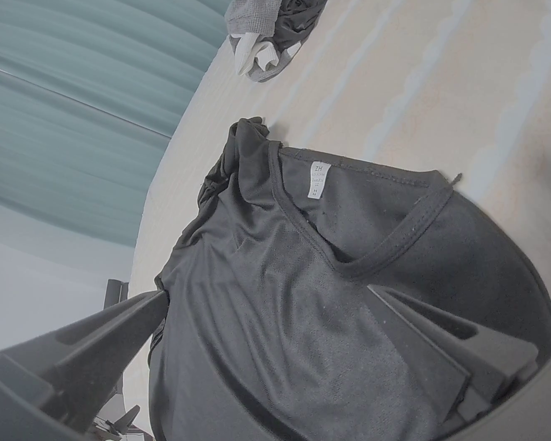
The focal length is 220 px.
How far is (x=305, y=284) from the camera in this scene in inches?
6.52

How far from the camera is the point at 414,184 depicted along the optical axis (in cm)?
11.8

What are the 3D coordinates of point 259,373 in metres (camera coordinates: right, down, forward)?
(-0.012, 0.137, 0.178)

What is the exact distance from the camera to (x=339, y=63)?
0.189 meters

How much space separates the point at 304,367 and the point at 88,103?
1928 mm

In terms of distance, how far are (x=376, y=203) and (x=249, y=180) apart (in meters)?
0.137

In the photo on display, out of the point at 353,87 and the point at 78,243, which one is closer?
the point at 353,87

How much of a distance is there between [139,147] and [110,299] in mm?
1683

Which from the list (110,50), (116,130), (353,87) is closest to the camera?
(353,87)

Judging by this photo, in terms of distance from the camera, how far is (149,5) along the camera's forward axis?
30.77 inches

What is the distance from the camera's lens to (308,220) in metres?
0.183

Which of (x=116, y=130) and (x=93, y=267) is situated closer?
(x=116, y=130)

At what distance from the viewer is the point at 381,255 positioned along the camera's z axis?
121 millimetres

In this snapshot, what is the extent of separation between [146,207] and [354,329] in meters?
1.392

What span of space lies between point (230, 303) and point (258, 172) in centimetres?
14.9

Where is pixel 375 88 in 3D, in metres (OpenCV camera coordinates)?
(0.086, -0.107, 0.151)

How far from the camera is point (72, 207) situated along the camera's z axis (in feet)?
5.615

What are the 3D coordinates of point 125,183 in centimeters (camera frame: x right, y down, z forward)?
(-139.8, -30.3, 172.4)

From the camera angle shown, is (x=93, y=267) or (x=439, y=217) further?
(x=93, y=267)

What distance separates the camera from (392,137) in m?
0.136

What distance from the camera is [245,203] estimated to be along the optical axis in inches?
9.69

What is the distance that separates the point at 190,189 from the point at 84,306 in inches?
102.06

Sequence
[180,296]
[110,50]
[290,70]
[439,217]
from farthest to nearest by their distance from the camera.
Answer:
[110,50]
[180,296]
[290,70]
[439,217]
